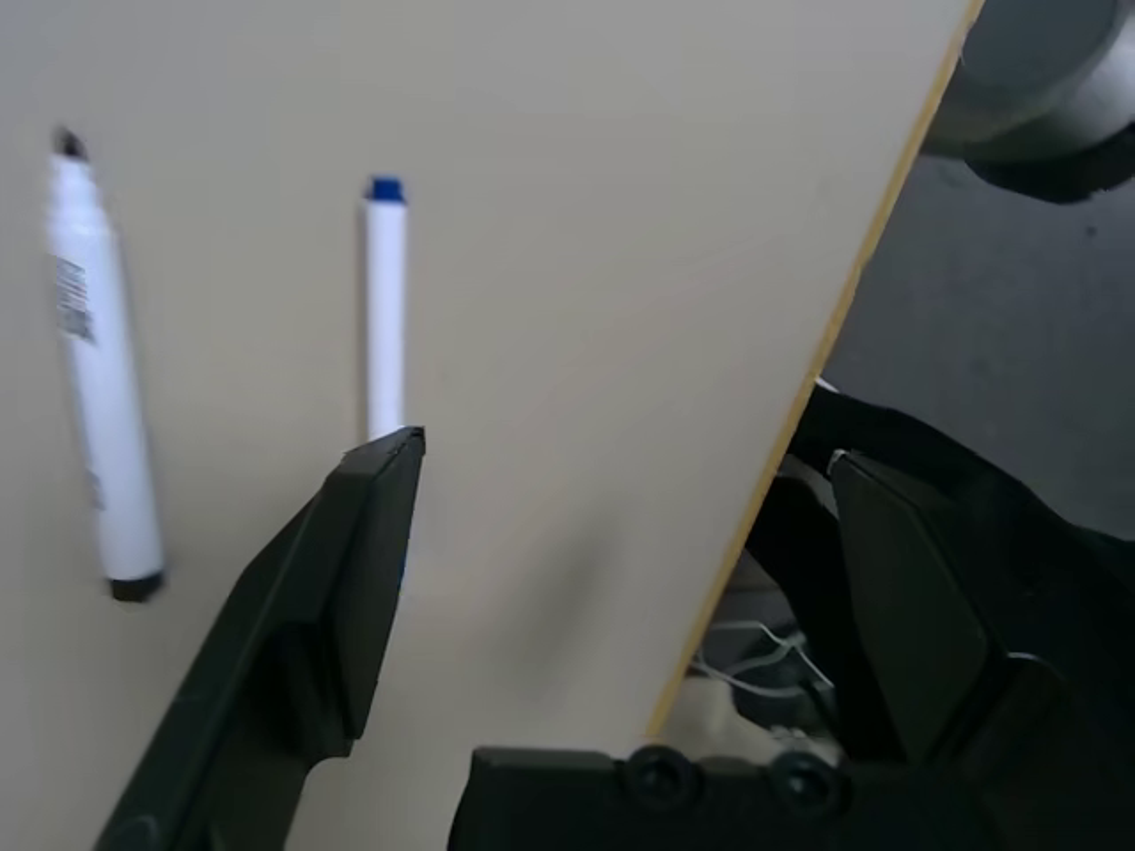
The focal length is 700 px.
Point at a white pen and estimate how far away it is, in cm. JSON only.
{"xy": [80, 234], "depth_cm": 17.2}
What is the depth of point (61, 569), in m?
0.21
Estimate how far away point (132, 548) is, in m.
0.20
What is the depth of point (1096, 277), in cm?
122.6
